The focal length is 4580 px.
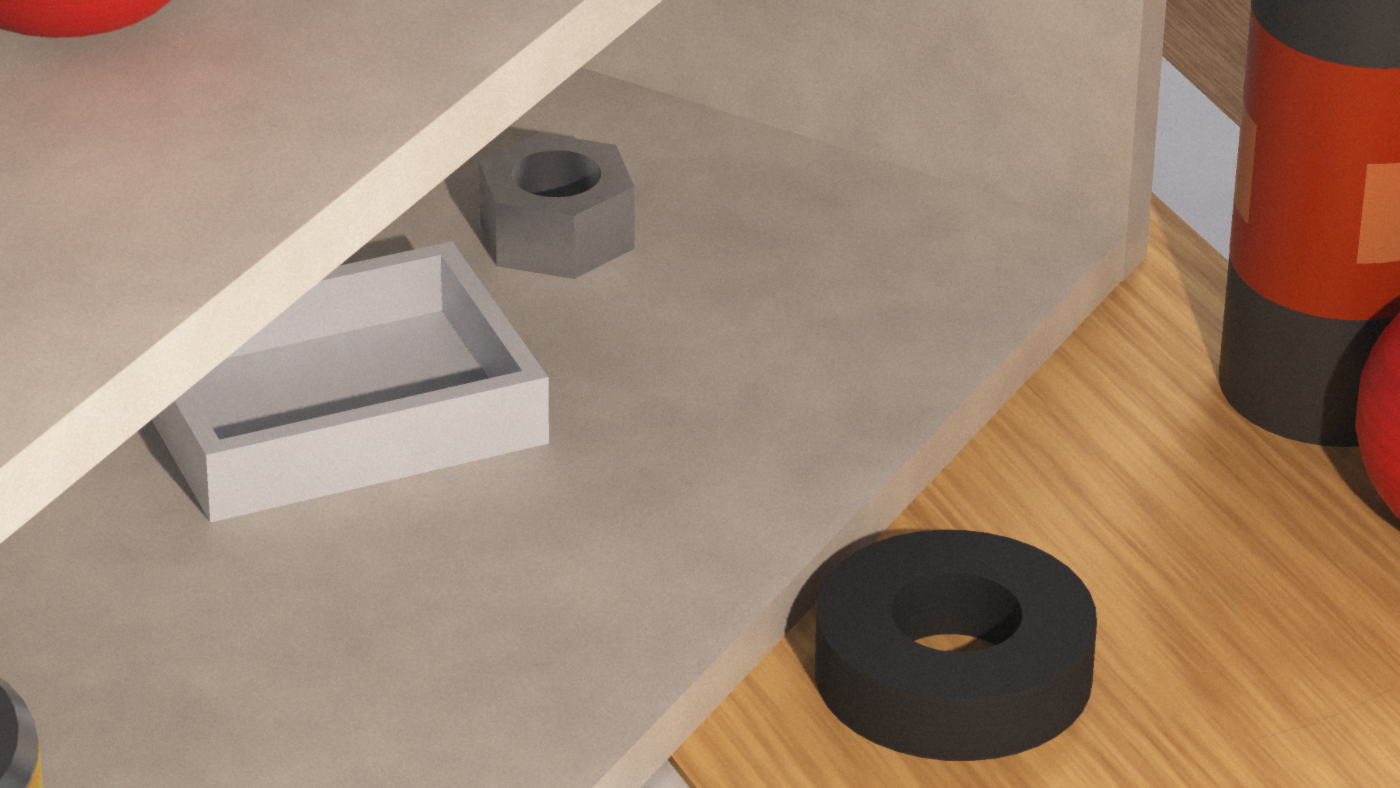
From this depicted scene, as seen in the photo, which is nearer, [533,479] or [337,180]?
[337,180]

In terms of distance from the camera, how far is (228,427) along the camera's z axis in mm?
1176

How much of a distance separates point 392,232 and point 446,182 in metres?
0.03

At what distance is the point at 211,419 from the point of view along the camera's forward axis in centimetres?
117.9

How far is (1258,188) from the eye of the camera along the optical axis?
1178 mm

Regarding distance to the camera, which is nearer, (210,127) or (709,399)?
(210,127)

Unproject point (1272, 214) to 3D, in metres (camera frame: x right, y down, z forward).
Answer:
(0.147, -0.046, 1.176)

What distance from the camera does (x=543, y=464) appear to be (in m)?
1.17

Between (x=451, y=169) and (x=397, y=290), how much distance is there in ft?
0.99

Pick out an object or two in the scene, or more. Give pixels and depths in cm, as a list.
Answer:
- tray (360, 389): 119.0 cm

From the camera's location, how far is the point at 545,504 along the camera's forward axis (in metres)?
1.15

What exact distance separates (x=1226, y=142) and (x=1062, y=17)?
119mm

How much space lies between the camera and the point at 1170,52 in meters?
2.90

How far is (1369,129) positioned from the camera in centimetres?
115.0

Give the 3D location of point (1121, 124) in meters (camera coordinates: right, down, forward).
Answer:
(0.115, -0.073, 1.244)

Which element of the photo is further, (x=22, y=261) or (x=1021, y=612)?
(x=1021, y=612)

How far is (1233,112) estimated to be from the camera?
9.300 feet
